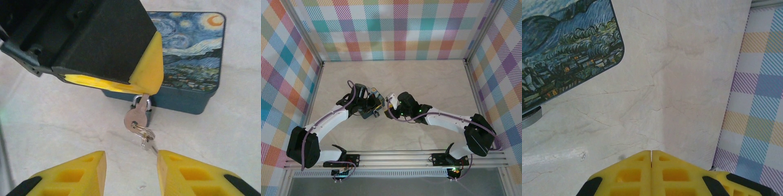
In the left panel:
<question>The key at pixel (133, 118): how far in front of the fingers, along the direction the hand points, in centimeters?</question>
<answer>Around 2.4 cm forward.</answer>
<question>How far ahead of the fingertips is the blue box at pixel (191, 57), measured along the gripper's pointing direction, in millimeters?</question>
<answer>130 mm ahead.</answer>
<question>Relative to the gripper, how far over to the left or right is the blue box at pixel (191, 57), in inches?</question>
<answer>About 3.0 in to the right, I think.</answer>
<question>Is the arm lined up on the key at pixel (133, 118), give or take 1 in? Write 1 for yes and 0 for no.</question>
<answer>1</answer>
